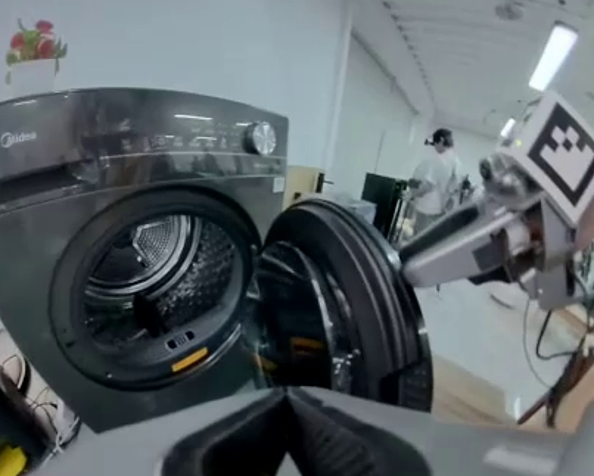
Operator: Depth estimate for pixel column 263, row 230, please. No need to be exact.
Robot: 53 cm
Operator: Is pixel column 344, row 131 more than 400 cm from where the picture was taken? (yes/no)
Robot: no
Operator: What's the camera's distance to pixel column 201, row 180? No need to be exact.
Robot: 35 cm
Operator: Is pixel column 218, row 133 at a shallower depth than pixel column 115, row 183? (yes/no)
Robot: no
